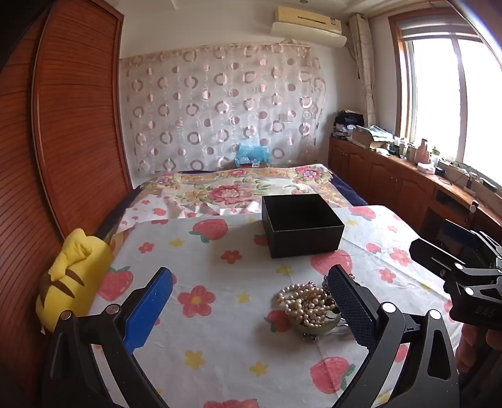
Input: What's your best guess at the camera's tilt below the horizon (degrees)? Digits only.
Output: 28
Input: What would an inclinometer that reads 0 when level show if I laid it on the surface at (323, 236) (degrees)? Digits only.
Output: 90
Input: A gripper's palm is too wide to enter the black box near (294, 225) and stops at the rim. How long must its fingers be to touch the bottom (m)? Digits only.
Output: 0.053
